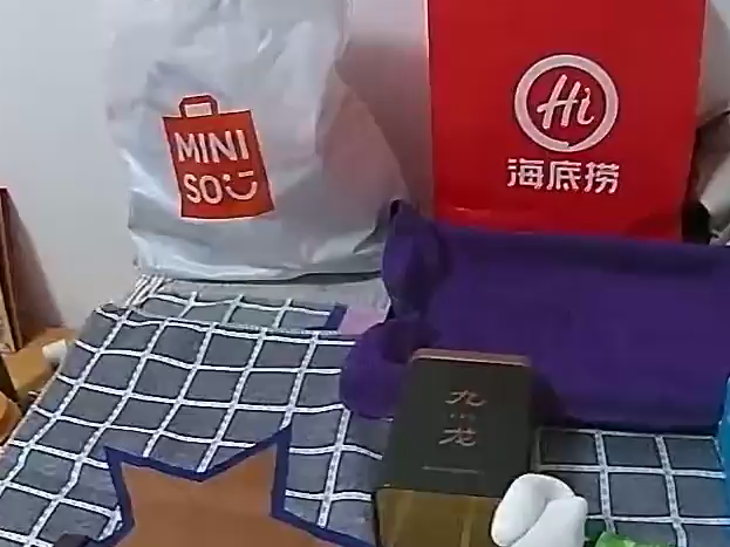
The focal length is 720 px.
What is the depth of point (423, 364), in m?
0.439
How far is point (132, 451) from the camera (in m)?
0.453
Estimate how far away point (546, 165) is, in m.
0.597
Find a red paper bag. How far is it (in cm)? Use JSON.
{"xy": [567, 87], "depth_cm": 55.4}
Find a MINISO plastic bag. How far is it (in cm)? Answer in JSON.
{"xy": [233, 110], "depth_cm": 50.6}
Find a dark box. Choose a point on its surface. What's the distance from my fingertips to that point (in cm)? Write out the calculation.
Where the fingertips would meet: at (418, 524), depth ≈ 13.1 cm
Dark box: at (456, 450), depth ≈ 37.4 cm
Forward = object depth - fingertip depth = 37.4 - 13.1 = 24.3 cm
Right of the fingertips ≈ 1.9 cm
Down from the fingertips ≈ 2.4 cm
Distance = √(forward² + right² + down²) = √(24.3² + 1.9² + 2.4²) = 24.5 cm
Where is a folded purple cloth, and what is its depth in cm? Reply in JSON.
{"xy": [608, 333], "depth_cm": 55.7}
